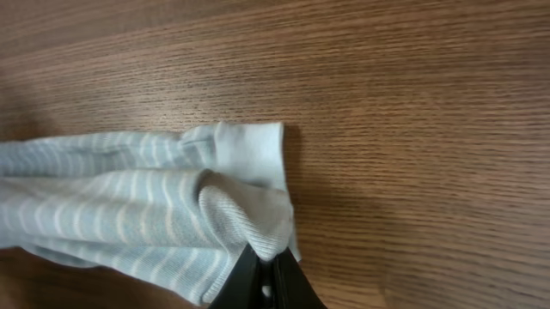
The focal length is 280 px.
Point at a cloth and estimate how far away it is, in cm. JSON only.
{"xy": [148, 204], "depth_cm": 15.1}
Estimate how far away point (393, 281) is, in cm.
12.4
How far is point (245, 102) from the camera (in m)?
0.148
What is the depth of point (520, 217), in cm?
10.9
